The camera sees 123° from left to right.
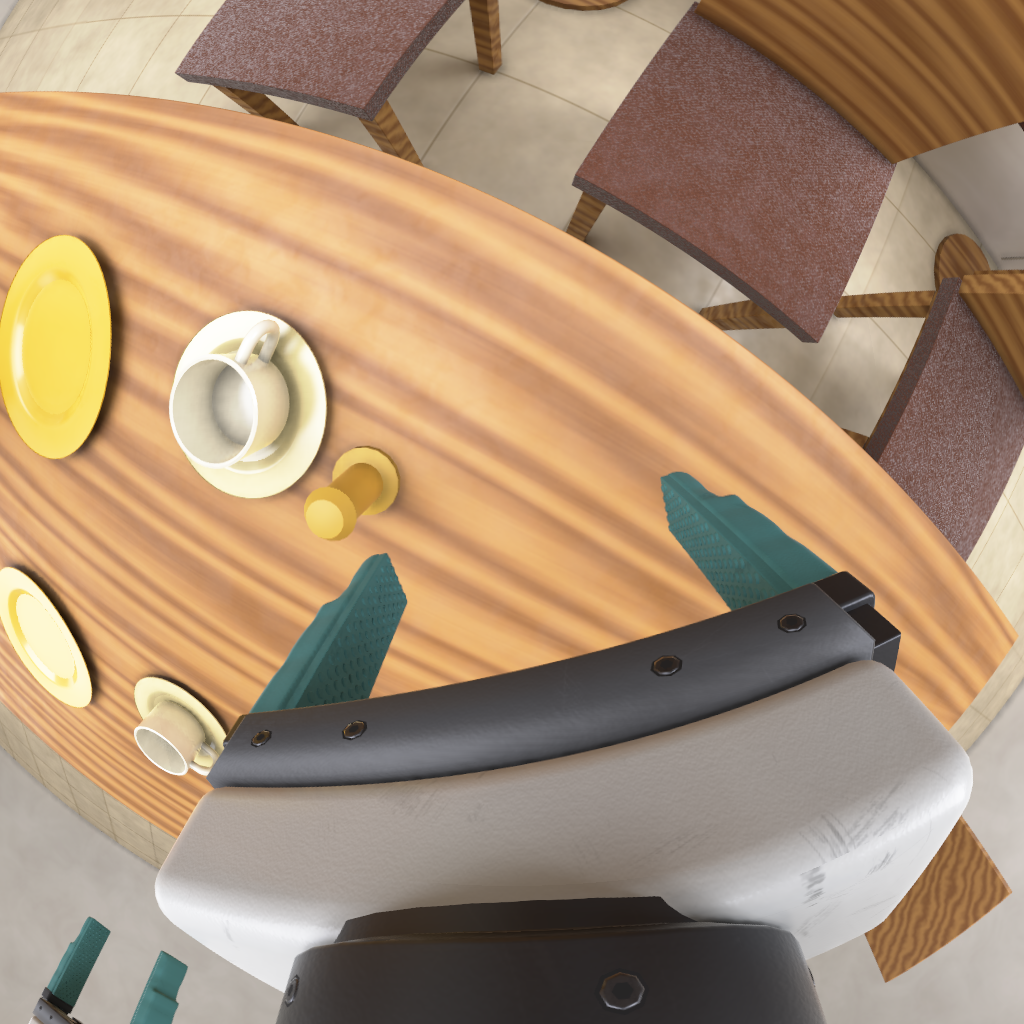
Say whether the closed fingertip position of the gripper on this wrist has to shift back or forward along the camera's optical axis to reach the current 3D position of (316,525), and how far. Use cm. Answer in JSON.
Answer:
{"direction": "forward", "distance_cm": 11.6}

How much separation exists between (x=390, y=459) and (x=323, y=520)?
10.4cm

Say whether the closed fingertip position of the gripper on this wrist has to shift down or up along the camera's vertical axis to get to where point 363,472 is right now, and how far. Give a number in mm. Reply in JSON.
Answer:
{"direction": "up", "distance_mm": 43}

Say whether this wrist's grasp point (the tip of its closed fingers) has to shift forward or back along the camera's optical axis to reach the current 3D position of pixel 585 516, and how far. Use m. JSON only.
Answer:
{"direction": "forward", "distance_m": 0.221}

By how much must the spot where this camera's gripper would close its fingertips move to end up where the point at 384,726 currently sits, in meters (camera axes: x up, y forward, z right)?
(-0.022, -0.116, -0.027)

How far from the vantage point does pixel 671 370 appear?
1.192ft

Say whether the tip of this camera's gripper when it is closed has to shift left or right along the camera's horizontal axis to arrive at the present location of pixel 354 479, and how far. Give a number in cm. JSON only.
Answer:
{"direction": "left", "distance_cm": 12.4}

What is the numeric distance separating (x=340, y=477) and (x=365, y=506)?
0.096 feet

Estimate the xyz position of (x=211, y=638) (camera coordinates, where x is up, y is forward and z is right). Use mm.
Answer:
(-146, 460, -346)

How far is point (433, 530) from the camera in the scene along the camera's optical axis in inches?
16.21

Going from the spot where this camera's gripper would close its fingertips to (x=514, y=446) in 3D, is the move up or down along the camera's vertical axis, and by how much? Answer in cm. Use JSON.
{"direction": "up", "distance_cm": 6.6}

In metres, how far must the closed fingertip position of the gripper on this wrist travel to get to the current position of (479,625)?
0.278

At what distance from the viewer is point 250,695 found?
1.596ft

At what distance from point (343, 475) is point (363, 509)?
0.032 meters

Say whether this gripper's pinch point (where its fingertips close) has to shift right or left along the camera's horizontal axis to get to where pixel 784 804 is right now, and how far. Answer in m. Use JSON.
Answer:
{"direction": "right", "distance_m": 0.021}

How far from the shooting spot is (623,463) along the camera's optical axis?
39.0cm

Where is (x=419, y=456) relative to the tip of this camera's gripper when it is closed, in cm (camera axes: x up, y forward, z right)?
(5.8, 20.5, -8.4)

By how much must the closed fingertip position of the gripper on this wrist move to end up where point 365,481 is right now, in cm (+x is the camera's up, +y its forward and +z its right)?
(3.5, 16.6, -11.8)

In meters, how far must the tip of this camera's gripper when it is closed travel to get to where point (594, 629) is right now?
0.287

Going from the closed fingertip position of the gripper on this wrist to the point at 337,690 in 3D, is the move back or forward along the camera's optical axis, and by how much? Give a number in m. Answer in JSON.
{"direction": "back", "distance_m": 0.066}
